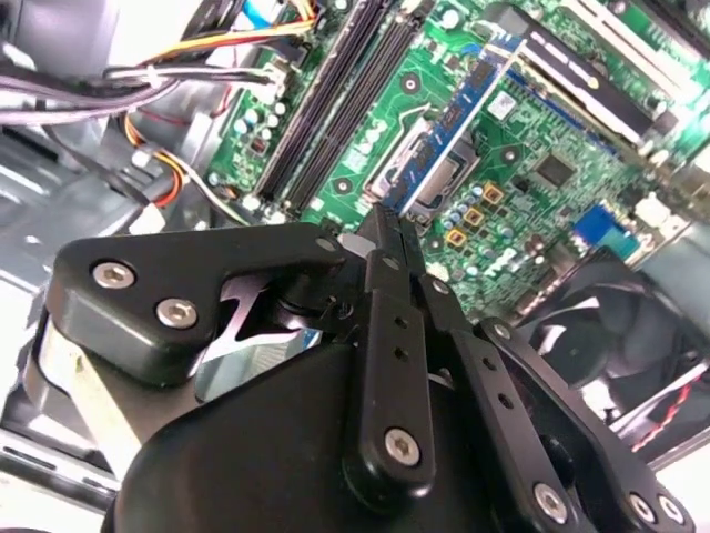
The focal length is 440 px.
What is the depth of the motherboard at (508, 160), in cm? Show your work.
Actual size ≈ 30.1 cm
Endpoints: (213, 160), (698, 160)
Size in the image = 698 − 213 = 485 px
Depth = focal length × actual size ÷ size in the image = 440 × 30.1 ÷ 485 = 27.3 cm
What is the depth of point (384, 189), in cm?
28.1
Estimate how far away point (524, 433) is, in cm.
8.1
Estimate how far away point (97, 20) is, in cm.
26.5
